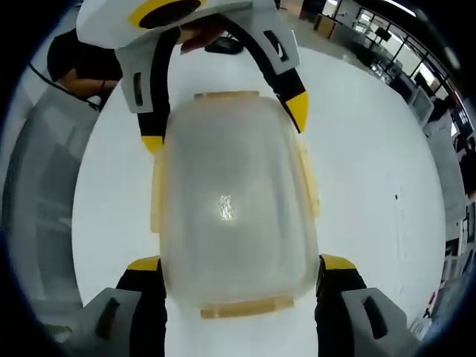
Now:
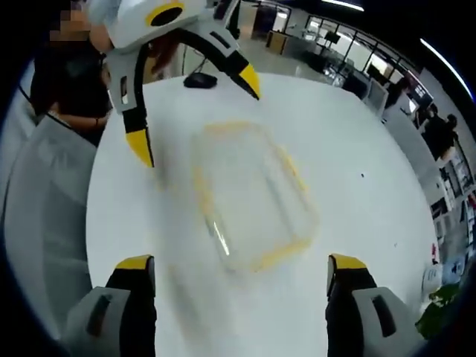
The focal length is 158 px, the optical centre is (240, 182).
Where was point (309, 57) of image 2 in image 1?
[358, 49]
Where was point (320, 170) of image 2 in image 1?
[350, 181]
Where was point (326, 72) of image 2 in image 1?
[373, 67]
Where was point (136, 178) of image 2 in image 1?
[123, 153]
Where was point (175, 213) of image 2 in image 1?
[152, 201]
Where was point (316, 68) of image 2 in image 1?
[363, 61]
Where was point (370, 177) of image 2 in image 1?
[402, 202]
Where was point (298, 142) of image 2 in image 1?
[330, 136]
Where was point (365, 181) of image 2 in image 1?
[397, 206]
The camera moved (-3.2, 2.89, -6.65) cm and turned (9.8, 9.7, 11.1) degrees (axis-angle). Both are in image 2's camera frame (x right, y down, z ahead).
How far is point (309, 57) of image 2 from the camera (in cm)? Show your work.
Same point in image 1: (358, 49)
Lens distortion: too large to triangulate
Estimated depth: about 303.5 cm
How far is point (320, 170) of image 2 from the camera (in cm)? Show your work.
Same point in image 1: (350, 181)
Lens distortion: too large to triangulate
Estimated depth: about 28.3 cm
